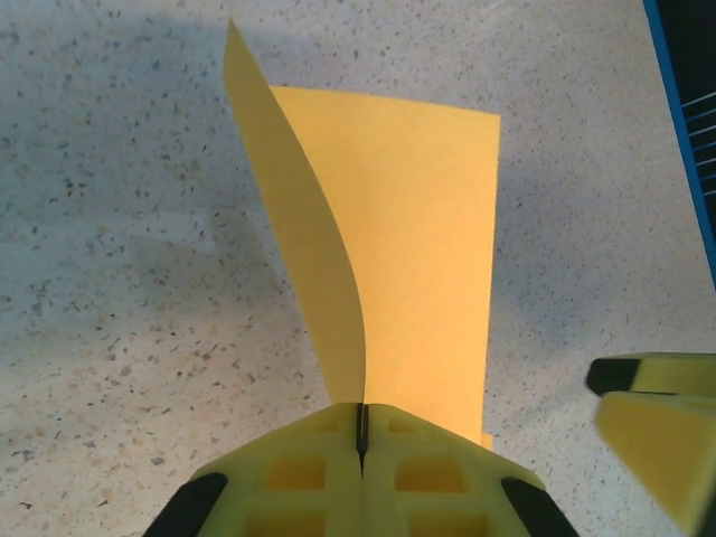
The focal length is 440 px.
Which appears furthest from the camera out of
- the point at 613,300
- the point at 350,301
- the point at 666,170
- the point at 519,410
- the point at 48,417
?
the point at 666,170

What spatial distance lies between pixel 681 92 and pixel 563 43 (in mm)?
263

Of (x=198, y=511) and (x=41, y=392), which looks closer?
(x=198, y=511)

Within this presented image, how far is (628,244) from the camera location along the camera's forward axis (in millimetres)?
383

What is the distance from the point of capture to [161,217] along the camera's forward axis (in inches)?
6.84

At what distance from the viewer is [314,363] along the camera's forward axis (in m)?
0.200

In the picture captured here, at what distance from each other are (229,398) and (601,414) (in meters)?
0.139

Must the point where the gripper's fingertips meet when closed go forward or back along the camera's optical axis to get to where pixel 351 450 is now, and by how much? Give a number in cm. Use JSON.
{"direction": "back", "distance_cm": 2.3}

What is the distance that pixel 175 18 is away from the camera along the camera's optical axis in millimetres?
188

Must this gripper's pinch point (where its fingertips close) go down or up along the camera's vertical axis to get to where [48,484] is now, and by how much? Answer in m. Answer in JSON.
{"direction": "down", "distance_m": 0.037}

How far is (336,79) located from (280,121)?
12.9cm

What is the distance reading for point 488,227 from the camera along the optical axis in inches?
6.91

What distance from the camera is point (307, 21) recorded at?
0.746 ft

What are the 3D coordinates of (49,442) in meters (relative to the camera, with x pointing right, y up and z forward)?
(-0.103, -0.058, 0.143)

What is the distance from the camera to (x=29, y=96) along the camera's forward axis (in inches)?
6.11

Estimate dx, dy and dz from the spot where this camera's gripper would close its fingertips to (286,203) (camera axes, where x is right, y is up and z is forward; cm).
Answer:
(-2.2, 5.3, 3.3)

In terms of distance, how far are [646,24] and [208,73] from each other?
52.1 centimetres

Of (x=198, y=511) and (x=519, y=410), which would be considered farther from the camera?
(x=519, y=410)

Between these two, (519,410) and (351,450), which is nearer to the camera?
(351,450)

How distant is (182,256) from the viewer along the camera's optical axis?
176 millimetres

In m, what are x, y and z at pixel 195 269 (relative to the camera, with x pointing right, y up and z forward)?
(-0.066, 0.000, 0.178)

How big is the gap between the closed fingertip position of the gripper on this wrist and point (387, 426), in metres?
0.015

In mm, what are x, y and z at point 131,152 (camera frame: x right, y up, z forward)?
(-90, 46, 171)

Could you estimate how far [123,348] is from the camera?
15.9 cm

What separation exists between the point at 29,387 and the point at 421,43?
0.882 ft

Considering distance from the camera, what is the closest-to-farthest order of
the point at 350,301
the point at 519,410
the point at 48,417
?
the point at 350,301
the point at 48,417
the point at 519,410

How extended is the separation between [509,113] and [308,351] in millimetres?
231
